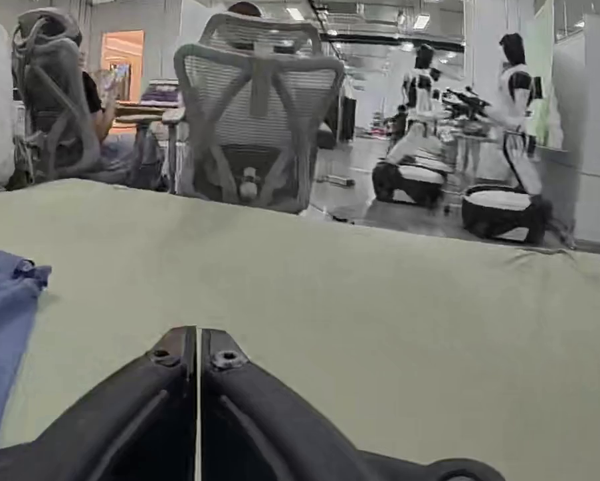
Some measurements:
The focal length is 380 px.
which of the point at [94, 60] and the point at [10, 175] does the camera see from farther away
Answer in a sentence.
Comparing the point at [10, 175] and the point at [94, 60], the more distant object is the point at [94, 60].

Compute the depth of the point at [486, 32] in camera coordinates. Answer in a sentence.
The depth of the point at [486, 32] is 4.7 metres.

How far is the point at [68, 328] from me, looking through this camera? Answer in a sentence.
In camera coordinates, the point at [68, 328] has a depth of 0.4 metres.

